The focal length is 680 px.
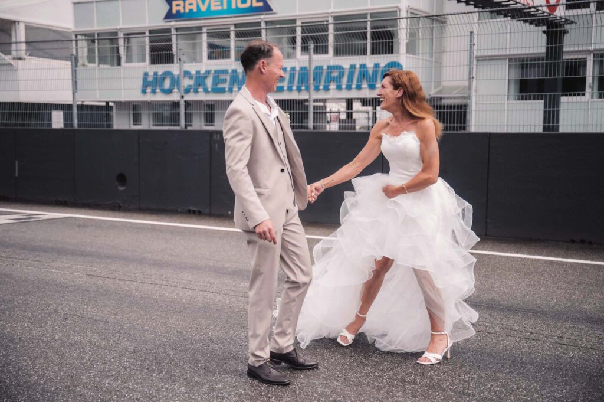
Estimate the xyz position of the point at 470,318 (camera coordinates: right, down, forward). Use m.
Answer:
(1.20, 0.84, 4.83)

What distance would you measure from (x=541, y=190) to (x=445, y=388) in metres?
5.61

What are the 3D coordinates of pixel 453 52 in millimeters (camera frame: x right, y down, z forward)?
(2216, -2169, 9891)

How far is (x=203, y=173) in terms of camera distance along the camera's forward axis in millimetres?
11414

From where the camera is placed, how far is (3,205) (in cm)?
1257

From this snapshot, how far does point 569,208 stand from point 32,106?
388 inches

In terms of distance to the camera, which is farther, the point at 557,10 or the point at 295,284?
the point at 557,10

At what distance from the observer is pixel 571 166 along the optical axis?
891 centimetres

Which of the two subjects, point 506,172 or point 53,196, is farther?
point 53,196

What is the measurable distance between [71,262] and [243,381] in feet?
13.3

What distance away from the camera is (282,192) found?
4242 millimetres

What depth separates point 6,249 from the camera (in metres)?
8.27

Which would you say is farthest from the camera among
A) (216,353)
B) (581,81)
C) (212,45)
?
(212,45)

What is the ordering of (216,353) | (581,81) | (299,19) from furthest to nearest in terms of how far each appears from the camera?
(299,19) → (581,81) → (216,353)

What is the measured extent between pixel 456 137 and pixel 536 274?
300 cm

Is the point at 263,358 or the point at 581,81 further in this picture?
the point at 581,81

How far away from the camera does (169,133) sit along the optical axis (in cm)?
1173

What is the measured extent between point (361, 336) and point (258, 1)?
78.7ft

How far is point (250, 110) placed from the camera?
13.5 ft

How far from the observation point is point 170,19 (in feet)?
95.8

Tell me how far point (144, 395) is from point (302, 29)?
16598 millimetres

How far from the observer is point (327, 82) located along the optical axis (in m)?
11.2

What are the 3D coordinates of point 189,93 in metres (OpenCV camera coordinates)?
(-1.95, -1.86, 11.75)
